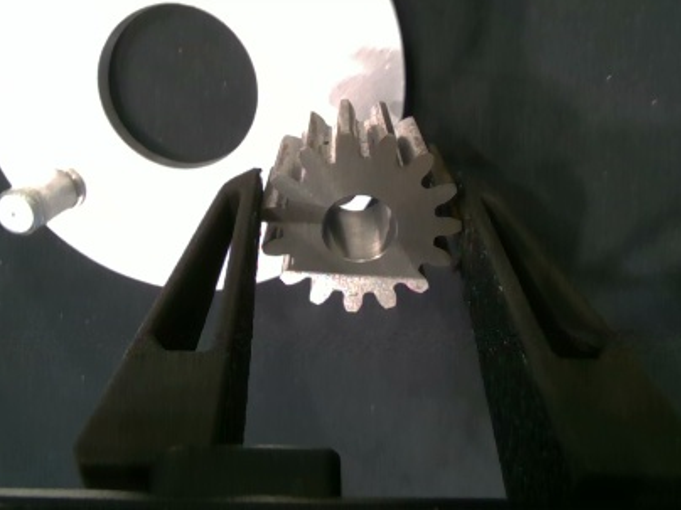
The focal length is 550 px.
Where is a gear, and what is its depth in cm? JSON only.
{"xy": [356, 226], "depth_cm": 12.8}
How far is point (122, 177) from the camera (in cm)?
18.0
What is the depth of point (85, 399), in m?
0.221
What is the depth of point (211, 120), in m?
0.175
